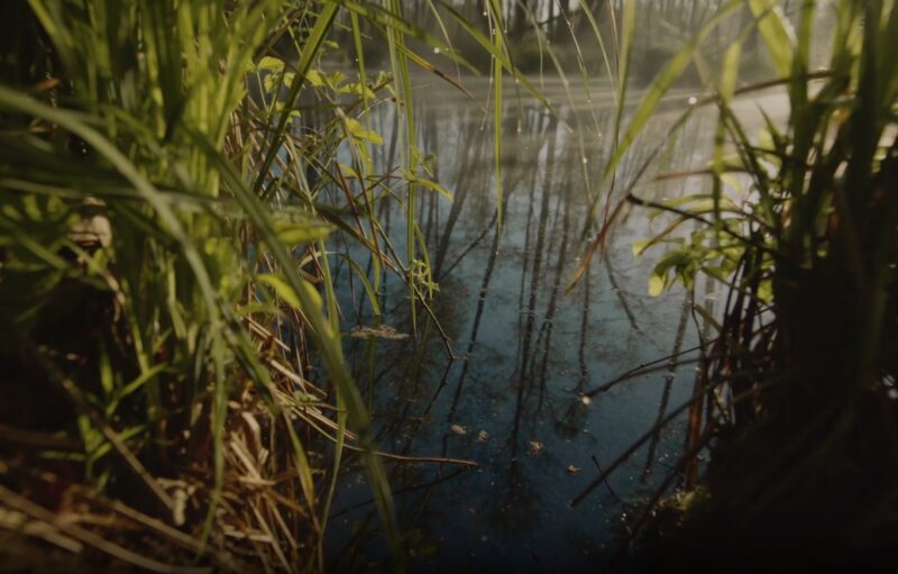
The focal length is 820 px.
The distance between the lens and the green leaf at pixel x=300, y=231 is 88 centimetres.
Straight-line distance, the green leaf at pixel x=300, y=231 to point x=883, y=220: 62 centimetres.
Measured point to point, point x=49, y=335 and point x=157, y=52 are 34 centimetres apart.
Seen from the camera, point x=157, y=52 lies at a depth of 87 centimetres.
